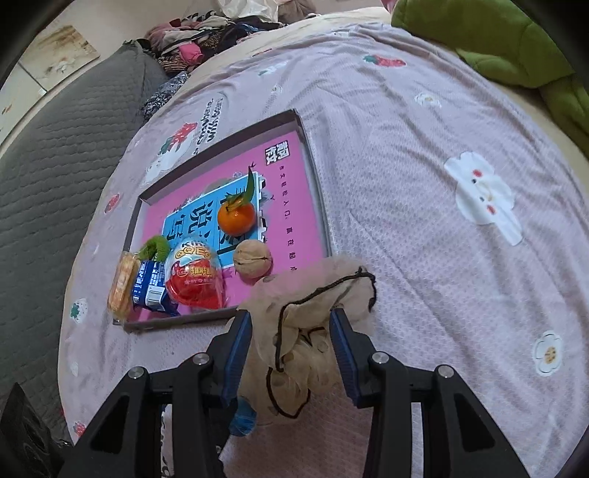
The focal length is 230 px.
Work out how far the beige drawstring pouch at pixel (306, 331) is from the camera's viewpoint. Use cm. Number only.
12.5

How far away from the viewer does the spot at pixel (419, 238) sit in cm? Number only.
15.3

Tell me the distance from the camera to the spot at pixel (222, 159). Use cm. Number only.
28.5

